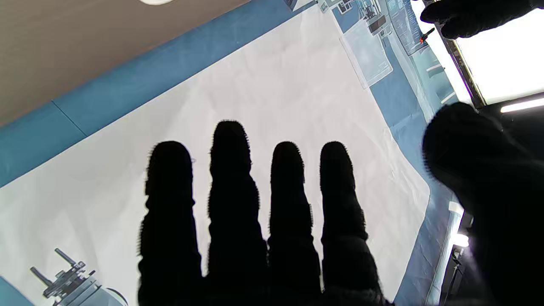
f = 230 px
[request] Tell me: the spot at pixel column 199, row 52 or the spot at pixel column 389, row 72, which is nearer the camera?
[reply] That would be the spot at pixel column 199, row 52.
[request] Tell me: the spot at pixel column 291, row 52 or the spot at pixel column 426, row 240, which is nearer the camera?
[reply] That would be the spot at pixel column 291, row 52.
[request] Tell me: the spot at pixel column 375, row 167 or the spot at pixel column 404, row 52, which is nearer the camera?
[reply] That would be the spot at pixel column 375, row 167.
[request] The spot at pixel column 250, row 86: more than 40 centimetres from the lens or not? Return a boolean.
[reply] true
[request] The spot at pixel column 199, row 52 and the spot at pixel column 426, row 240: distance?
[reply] It comes to 113.3 centimetres.
